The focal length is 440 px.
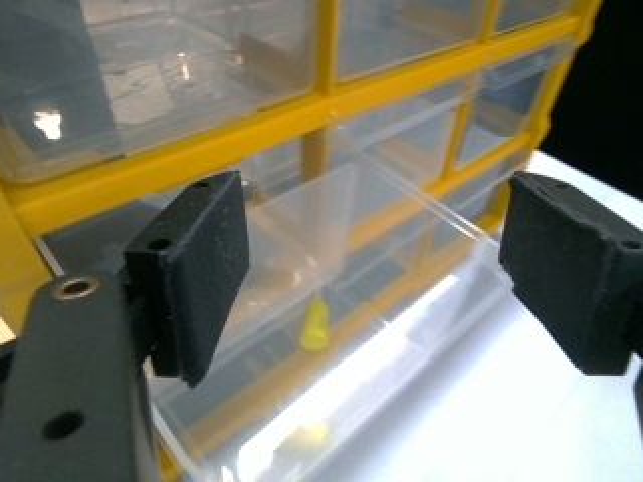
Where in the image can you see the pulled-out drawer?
(412, 292)

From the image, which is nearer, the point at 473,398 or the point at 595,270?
the point at 595,270

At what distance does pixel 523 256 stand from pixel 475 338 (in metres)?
0.273

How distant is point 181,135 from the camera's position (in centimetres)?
15.4

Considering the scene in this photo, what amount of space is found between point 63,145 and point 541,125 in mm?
363

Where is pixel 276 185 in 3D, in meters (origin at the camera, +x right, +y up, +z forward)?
(-0.020, 0.025, 0.196)

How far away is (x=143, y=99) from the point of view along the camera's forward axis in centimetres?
14.1

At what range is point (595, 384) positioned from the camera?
330mm

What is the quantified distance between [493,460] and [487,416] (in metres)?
0.031

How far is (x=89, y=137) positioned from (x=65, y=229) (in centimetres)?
3.0

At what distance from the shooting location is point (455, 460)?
0.284 m

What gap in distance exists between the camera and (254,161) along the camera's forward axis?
18.3 centimetres

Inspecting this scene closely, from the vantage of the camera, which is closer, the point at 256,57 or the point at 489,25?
the point at 256,57

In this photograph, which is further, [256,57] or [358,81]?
[358,81]

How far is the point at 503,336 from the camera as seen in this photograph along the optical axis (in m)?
0.358

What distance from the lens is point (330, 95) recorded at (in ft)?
0.606

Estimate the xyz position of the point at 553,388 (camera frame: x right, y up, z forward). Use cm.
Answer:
(18.0, -11.5, 32.6)

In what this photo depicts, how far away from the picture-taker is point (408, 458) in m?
0.284
